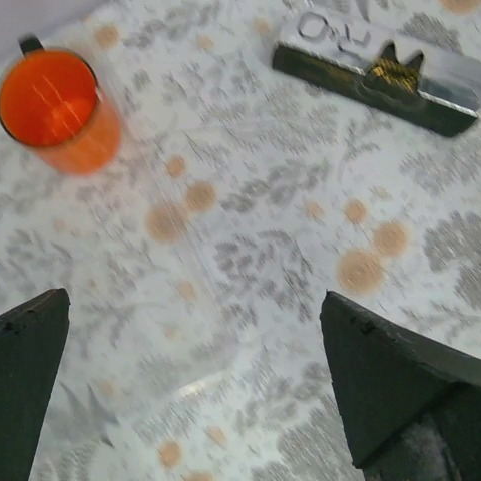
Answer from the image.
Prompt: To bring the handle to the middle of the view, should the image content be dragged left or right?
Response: Right

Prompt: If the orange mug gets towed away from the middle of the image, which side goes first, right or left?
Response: Left

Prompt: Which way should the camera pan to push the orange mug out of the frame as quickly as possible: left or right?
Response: Right

